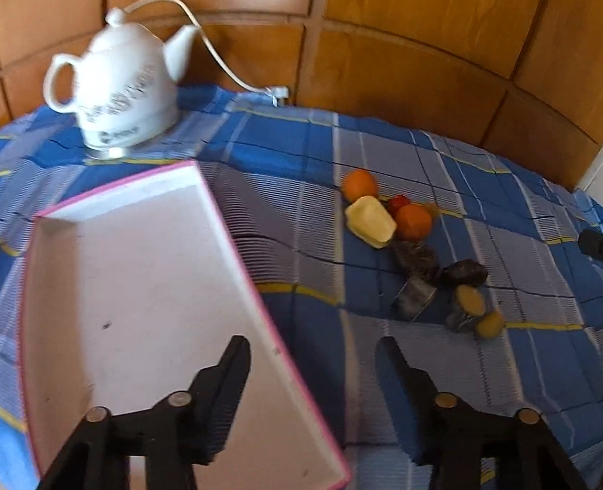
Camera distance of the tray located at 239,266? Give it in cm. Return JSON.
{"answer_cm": 20.1}
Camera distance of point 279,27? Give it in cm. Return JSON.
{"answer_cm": 37.8}
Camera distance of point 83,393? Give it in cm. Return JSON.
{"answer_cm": 14.4}
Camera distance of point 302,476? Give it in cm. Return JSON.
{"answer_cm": 13.7}
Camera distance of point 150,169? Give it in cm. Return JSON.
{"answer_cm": 30.4}
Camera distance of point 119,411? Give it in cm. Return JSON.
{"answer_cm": 14.4}
